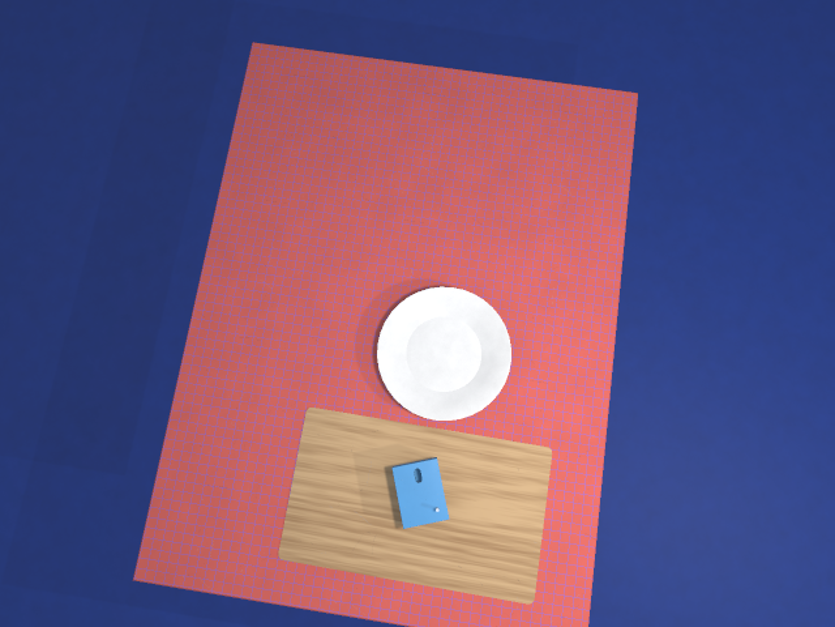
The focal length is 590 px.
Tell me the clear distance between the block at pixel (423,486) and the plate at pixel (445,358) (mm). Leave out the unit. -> 58
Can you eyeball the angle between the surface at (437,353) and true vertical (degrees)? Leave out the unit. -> 90
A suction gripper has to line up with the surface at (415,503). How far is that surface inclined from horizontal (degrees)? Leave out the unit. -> 0
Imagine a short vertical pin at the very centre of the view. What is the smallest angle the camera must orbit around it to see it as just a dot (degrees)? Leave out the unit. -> 10
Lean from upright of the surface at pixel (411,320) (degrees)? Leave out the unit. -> 69
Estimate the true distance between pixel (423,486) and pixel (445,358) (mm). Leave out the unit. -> 209
